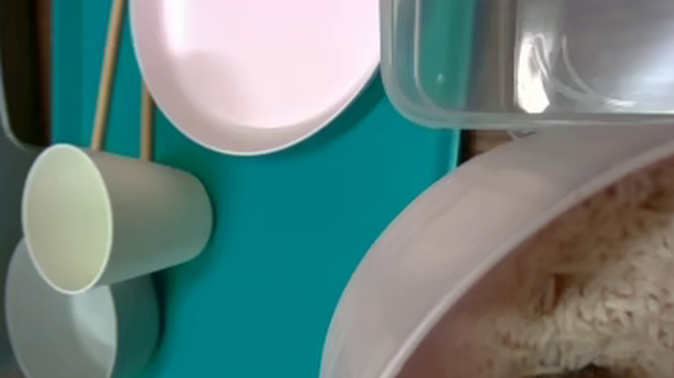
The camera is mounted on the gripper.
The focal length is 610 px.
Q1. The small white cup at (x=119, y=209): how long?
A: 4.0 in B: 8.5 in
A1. A: 4.0 in

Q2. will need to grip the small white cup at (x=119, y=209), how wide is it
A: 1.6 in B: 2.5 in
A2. B: 2.5 in

